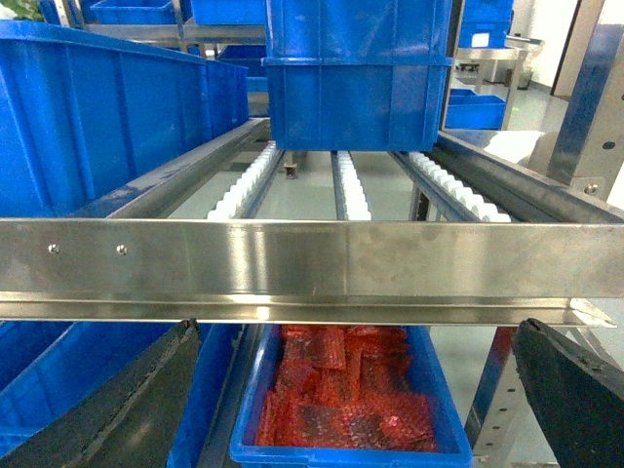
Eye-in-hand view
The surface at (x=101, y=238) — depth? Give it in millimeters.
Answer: 325 millimeters
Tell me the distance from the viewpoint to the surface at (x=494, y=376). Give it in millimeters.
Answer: 618 millimeters
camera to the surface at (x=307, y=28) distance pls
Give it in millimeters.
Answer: 705 millimeters
